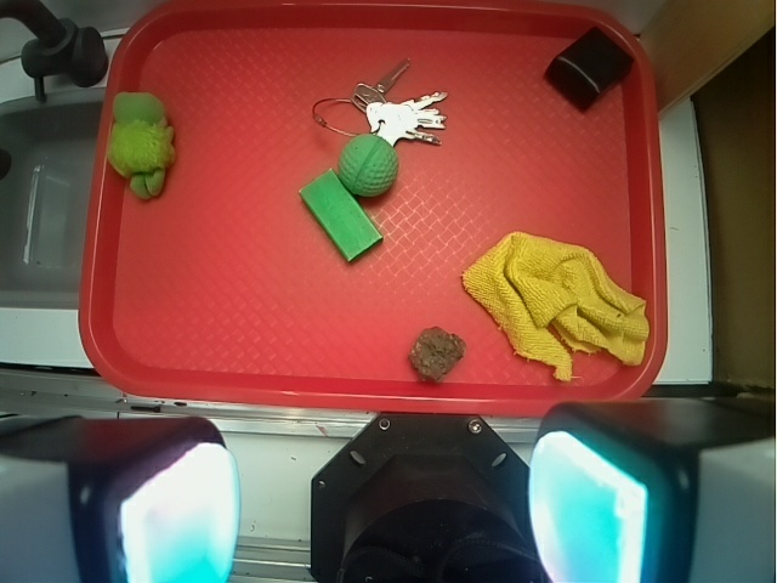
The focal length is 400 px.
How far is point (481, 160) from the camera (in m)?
0.29
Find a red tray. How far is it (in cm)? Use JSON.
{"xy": [364, 386], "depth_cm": 27.0}
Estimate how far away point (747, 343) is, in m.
0.25
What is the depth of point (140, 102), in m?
0.28
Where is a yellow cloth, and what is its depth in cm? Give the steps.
Position in the image: (556, 299)
Endpoints: (493, 247), (615, 358)
Apparent size = sqrt((615 - 493)**2 + (358 - 247)**2) = 165 px
Physical size ~ 11.5 cm
Distance = focal length * physical size / apparent size = 400 * 11.5 / 165 = 27.9 cm
